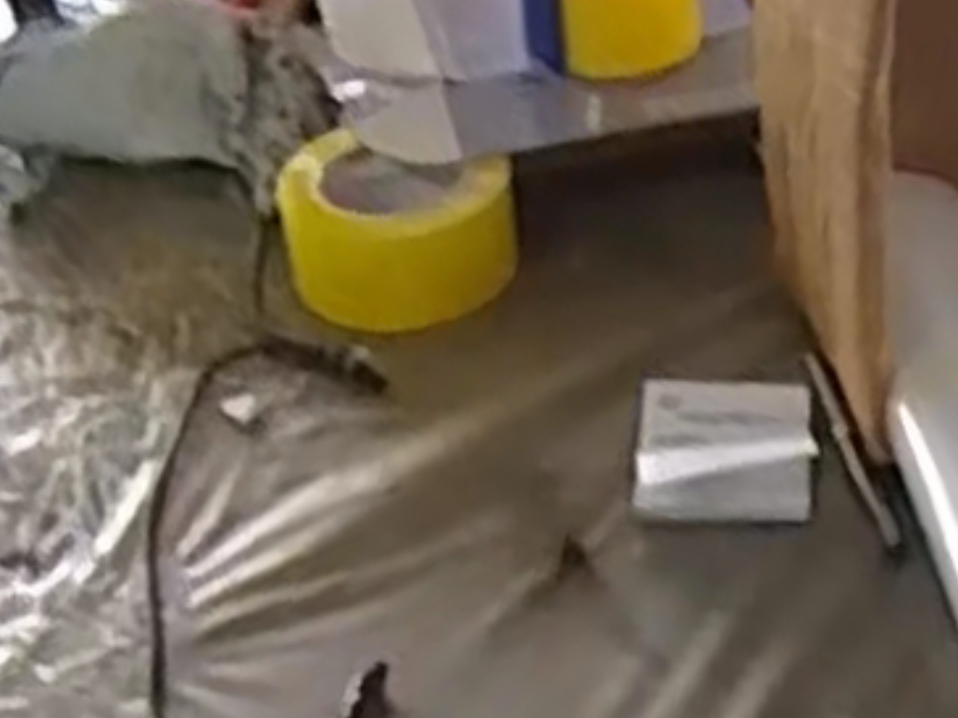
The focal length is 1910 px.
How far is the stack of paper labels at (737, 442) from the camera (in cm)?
85.5
